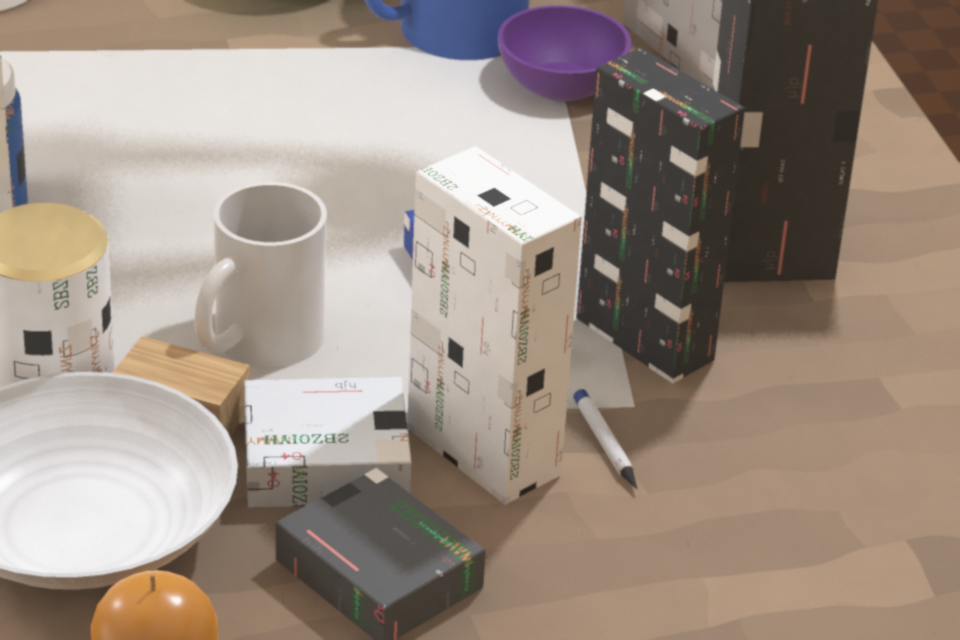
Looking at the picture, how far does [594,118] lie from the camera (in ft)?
5.03

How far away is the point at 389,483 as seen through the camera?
1445 millimetres

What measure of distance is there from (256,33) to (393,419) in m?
0.48

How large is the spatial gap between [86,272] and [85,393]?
7.3cm

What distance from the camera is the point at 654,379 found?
157.7 cm

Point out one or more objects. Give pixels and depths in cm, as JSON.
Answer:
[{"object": "box", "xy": [379, 555], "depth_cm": 139.8}]

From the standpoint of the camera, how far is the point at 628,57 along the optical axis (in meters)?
1.52

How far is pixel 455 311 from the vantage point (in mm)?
1443

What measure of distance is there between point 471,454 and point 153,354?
0.639 feet

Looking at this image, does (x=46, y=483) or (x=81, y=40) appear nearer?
(x=46, y=483)

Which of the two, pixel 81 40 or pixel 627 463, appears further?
pixel 81 40

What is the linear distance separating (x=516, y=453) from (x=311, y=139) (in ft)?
1.28

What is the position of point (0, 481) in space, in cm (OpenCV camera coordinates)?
(-26.5, 8.9, 146.2)

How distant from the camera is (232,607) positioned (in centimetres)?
140.2

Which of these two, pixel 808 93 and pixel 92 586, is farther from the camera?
pixel 808 93

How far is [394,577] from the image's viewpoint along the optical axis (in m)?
1.38

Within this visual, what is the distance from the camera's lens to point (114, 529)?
4.729 feet

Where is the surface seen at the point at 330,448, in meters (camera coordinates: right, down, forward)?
(-0.083, 0.071, 1.464)
